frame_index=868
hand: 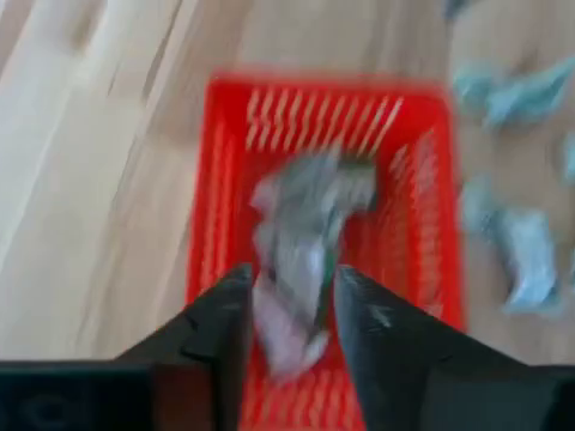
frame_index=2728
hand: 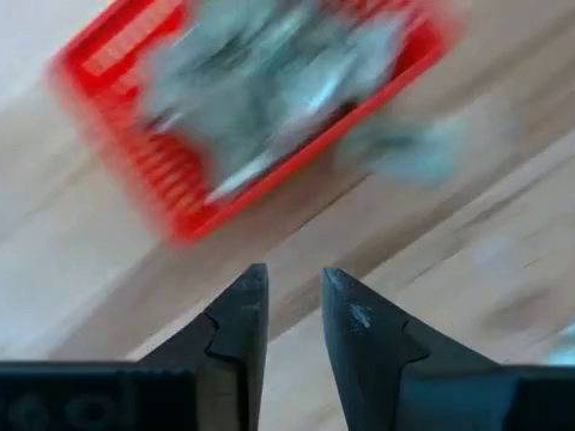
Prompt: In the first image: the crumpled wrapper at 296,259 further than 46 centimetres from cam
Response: no

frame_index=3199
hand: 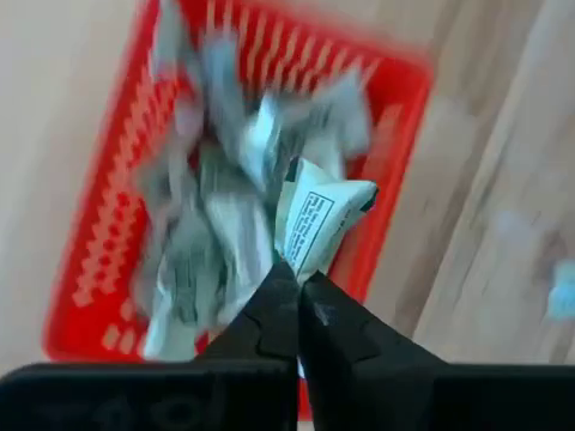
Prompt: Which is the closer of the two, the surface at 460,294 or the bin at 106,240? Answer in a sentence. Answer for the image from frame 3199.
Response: From the camera's viewpoint, the closer of the surface at 460,294 and the bin at 106,240 is the bin at 106,240.

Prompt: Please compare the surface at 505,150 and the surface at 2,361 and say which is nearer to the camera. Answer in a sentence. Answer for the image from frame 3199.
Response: Out of the surface at 505,150 and the surface at 2,361, closest to the camera is the surface at 2,361.

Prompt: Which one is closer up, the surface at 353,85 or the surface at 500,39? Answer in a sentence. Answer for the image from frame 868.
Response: Measured from the camera, the closer of the surface at 353,85 and the surface at 500,39 is the surface at 353,85.

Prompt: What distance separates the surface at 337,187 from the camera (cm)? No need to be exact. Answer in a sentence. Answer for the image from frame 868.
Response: The depth of the surface at 337,187 is 22 centimetres.

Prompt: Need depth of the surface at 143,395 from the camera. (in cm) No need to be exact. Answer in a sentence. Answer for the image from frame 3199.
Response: The camera is separated from the surface at 143,395 by 3 centimetres.

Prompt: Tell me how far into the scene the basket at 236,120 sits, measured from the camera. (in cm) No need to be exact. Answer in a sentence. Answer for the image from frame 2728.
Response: Measured from the camera, the basket at 236,120 is 20 centimetres away.

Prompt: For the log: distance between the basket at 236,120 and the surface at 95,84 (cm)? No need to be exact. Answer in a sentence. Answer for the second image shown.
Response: In the real scene, the basket at 236,120 and the surface at 95,84 are separated by 7 centimetres, point to point.

